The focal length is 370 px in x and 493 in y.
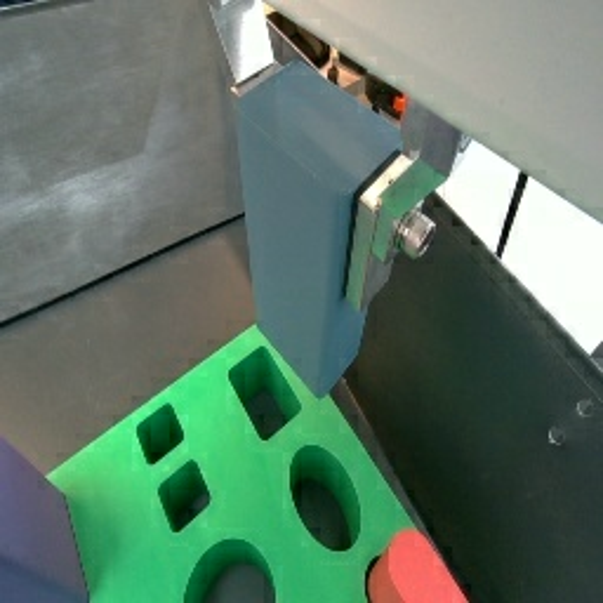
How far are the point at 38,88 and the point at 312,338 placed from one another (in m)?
0.372

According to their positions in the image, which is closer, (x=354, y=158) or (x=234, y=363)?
(x=354, y=158)

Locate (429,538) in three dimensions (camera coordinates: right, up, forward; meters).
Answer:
(0.100, -0.132, 0.271)

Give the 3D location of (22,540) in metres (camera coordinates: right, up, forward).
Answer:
(-0.121, -0.080, 0.163)

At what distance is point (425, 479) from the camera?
0.893 feet

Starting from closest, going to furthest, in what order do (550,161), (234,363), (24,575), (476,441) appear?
(550,161) → (24,575) → (476,441) → (234,363)

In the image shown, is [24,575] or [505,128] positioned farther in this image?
[24,575]

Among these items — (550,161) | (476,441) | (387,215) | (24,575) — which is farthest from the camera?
(476,441)

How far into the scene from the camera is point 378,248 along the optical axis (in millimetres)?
113

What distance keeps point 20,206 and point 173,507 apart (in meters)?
0.273

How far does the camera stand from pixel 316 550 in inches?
8.70

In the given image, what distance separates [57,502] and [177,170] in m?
0.276

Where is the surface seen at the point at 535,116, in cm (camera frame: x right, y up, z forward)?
(4.2, 2.4, 6.3)

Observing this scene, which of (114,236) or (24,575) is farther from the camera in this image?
(114,236)

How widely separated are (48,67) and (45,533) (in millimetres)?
340

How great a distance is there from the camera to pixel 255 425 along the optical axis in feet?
1.024

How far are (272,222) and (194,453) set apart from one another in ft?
0.523

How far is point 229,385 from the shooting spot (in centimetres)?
27.4

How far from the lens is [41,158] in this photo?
0.362 metres

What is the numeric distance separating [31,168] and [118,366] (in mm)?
175

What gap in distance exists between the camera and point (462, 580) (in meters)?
0.255

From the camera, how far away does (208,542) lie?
222 mm

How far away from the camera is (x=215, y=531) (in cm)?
22.5
